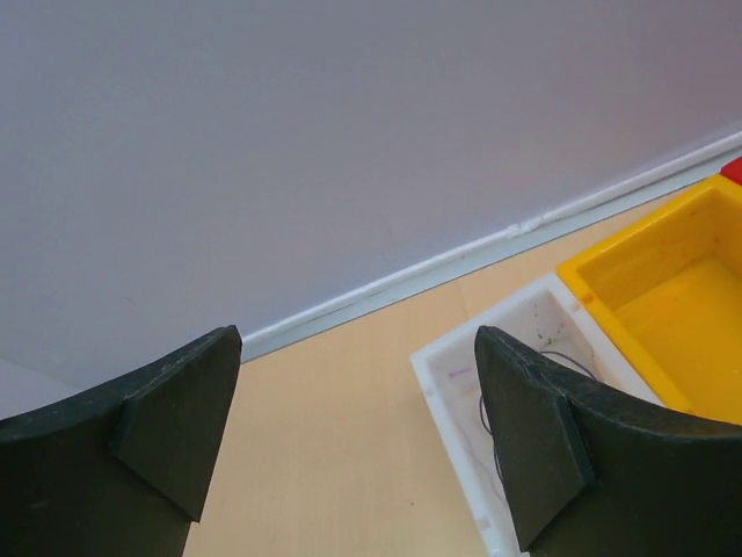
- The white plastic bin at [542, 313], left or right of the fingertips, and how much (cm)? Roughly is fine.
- 13 cm to the right
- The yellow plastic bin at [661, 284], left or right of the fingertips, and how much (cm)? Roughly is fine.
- 23 cm to the right
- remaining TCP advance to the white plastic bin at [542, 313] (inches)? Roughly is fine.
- about 4 in
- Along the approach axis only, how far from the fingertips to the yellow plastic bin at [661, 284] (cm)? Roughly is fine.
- about 13 cm
